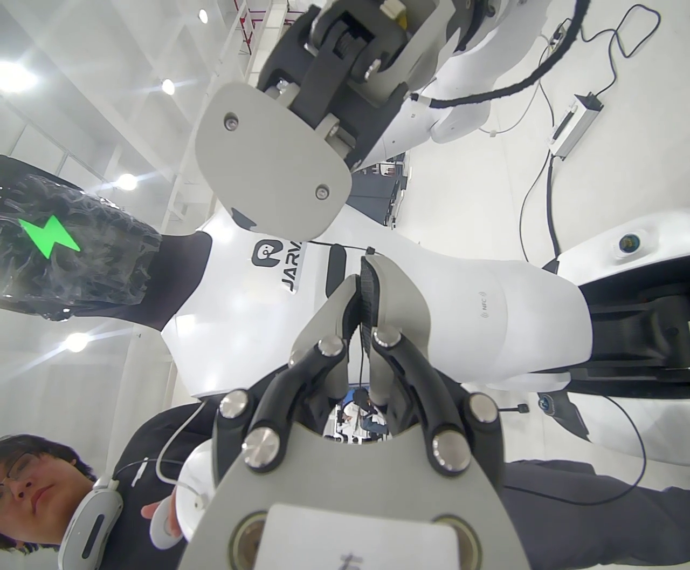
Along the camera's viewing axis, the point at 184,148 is 4.10m out.
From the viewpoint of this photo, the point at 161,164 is 3.72m away.
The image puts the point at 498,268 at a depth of 0.42m.
